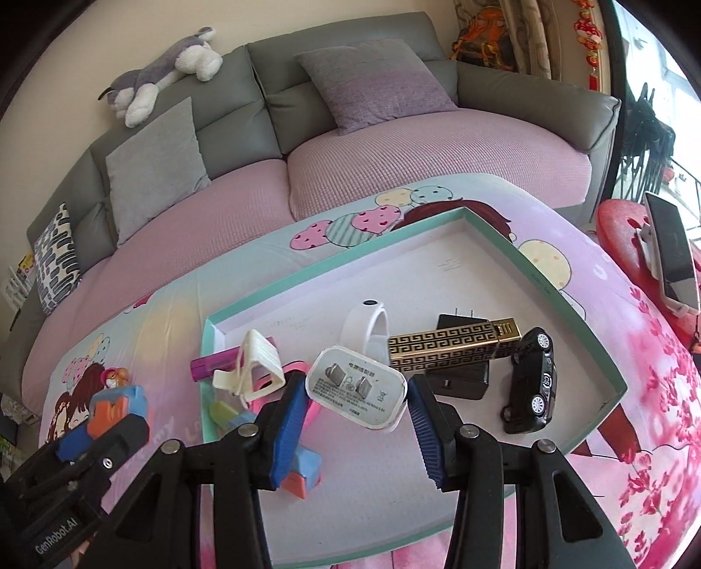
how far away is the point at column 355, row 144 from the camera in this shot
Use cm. Approximately 54.2 centimeters.
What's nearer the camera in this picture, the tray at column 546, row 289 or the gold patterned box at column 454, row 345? The gold patterned box.
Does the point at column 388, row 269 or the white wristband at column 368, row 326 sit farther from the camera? The point at column 388, row 269.
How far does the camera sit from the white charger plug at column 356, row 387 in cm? Approximately 10.7 centimeters.
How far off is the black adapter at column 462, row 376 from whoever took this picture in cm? Approximately 15.2 centimeters.
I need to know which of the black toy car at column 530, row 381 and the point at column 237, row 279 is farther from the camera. The point at column 237, row 279.
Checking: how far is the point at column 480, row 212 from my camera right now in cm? Approximately 28.1 centimeters.
